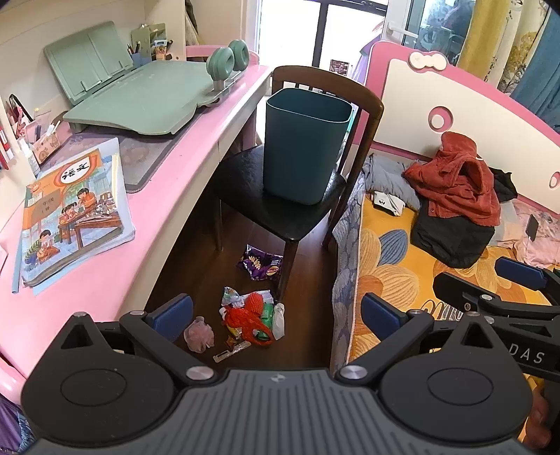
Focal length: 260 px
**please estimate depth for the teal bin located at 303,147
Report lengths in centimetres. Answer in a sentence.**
The camera is 64.0 centimeters from the teal bin located at 303,147.

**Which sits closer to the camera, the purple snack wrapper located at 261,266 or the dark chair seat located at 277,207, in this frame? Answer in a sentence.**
The dark chair seat is in front.

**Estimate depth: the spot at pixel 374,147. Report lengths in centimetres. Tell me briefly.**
Roughly 99.4 centimeters.

